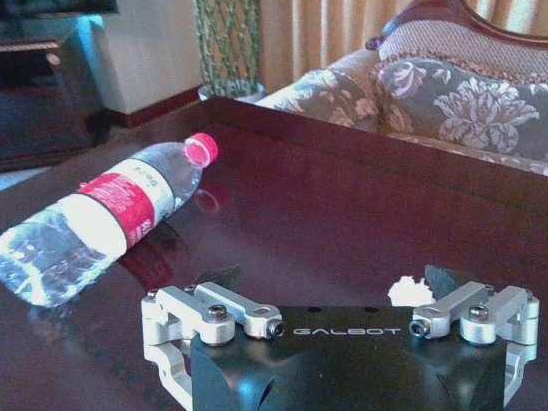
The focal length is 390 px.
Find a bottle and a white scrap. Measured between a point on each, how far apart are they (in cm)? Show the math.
Bottle: pixel (103, 215), depth ≈ 28.6 cm
White scrap: pixel (409, 289), depth ≈ 27.9 cm
Offset across the image ≈ 22.9 cm
Depth offset = 28.6 - 27.9 = 0.7 cm
Straight-line distance = √(offset across the image² + depth offset²) = √(22.9² + 0.7²) = 22.9 cm
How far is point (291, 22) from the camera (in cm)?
237.8
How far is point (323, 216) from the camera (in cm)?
36.5
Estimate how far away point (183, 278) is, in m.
0.304
